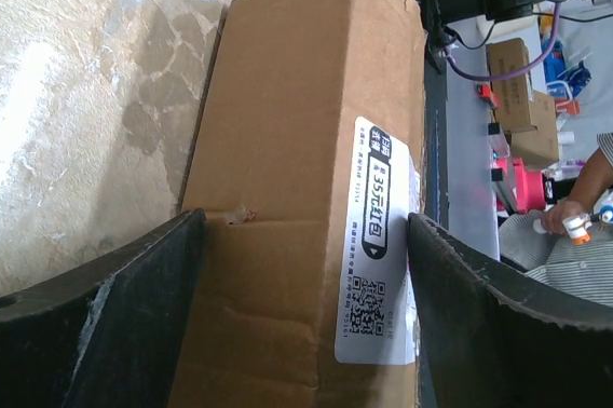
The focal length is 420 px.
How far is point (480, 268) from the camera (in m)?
0.093
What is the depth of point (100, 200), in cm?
13.7
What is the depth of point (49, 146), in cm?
12.5
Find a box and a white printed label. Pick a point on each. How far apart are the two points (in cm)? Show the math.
Box: pixel (310, 143), depth ≈ 13.6 cm
White printed label: pixel (375, 335), depth ≈ 12.7 cm
Offset in the image plane ≈ 6.2 cm
Depth offset = 13.6 − 12.7 = 0.9 cm
Total distance = √(offset in the image plane² + depth offset²) = √(6.2² + 0.9²) = 6.3 cm
